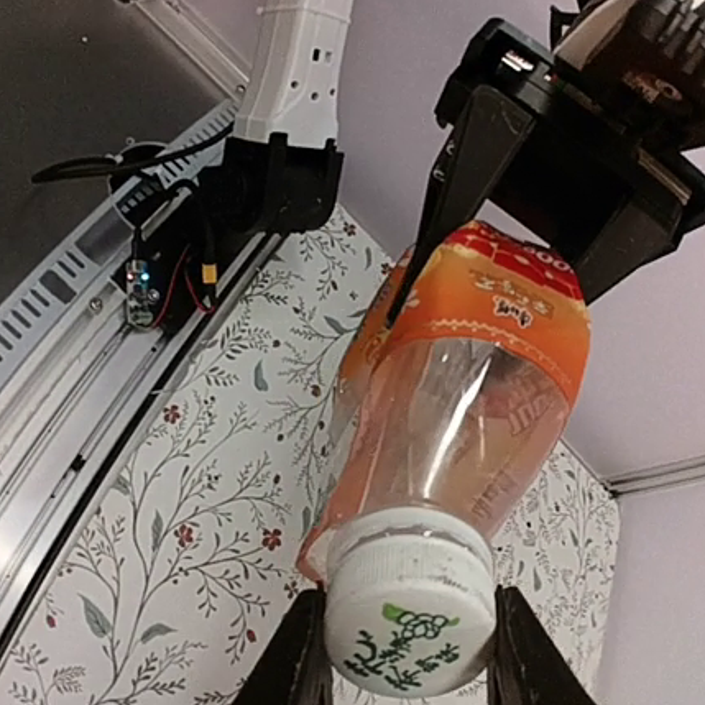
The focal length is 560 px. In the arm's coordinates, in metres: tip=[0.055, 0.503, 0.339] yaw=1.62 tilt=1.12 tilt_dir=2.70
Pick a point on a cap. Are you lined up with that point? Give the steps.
Cap: pixel (408, 633)
Spot straight below the gripper: (67, 575)
Offset right in the picture ≈ -0.011 m, ignoring height (the point only appears right of the landing spot because of the viewpoint)
Offset up in the picture ≈ -0.002 m
Picture right, in the arm's axes = (cos(yaw), sin(yaw)) = (cos(1.62), sin(1.62)) = (-0.049, 0.999)
Picture up, in the arm's axes = (-sin(yaw), cos(yaw)) = (-0.999, -0.049)
Move = offset right * picture right + offset up * picture up = -0.011 * (-0.049, 0.999) + (-0.002) * (-0.999, -0.049) = (0.003, -0.011) m
Target = tip + move = (0.055, 0.503) + (0.003, -0.011) = (0.058, 0.492) m
Length of the move = sqrt(0.003^2 + (-0.011)^2) = 0.011 m
Lined up (within 0.02 m)? 0.011 < 0.02, so yes
